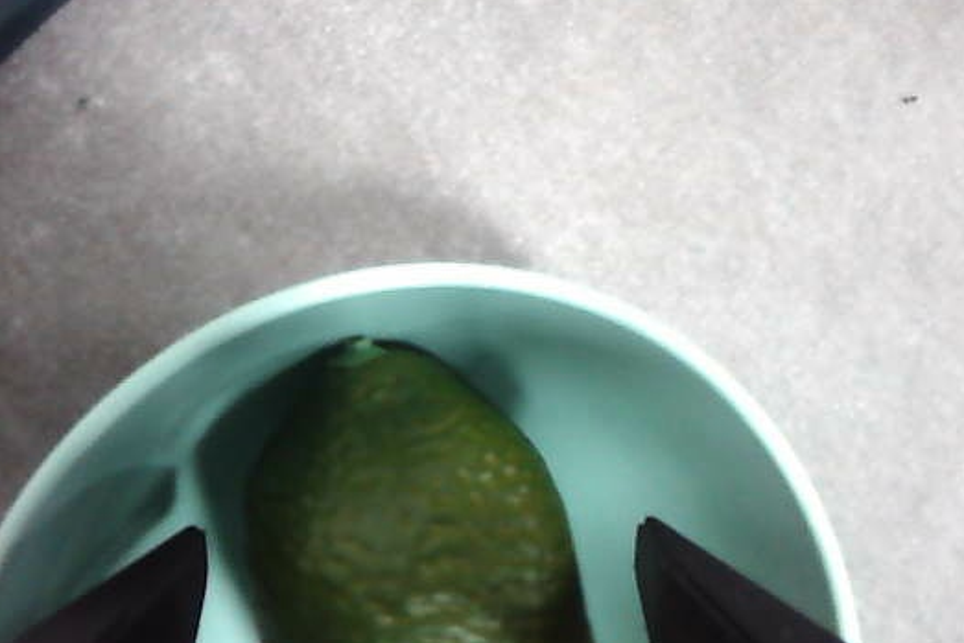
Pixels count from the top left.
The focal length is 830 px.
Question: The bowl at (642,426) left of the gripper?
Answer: no

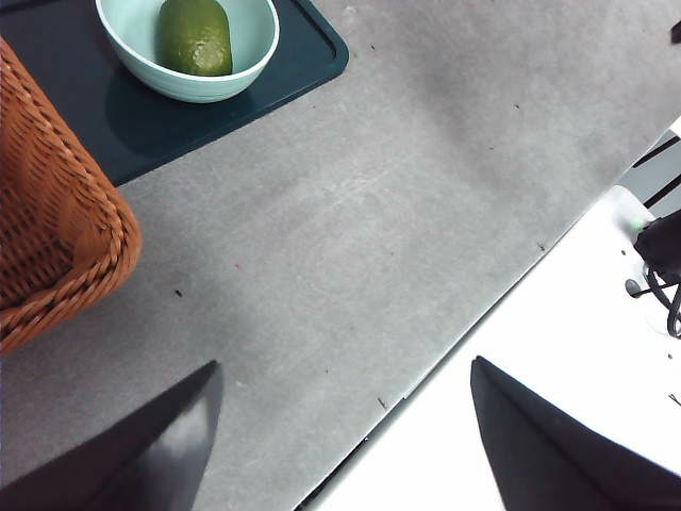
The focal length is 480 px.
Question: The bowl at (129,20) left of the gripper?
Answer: yes

